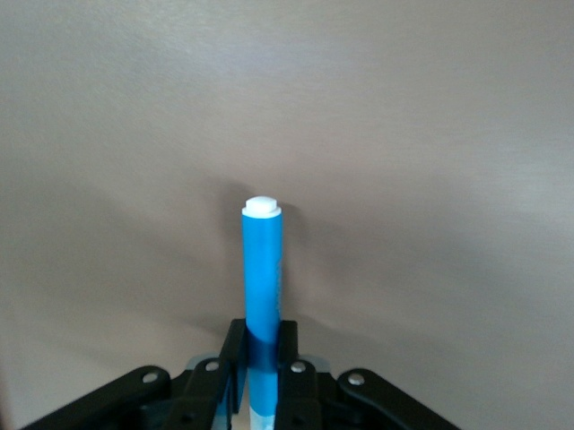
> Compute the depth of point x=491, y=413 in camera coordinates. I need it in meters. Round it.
roughly 0.17 meters
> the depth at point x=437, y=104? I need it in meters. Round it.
roughly 0.14 meters
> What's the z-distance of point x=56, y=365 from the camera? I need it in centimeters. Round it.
roughly 18 centimeters
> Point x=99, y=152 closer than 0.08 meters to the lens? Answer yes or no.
no
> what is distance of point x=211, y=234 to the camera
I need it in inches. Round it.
roughly 6 inches
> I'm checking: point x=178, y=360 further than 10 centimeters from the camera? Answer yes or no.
yes
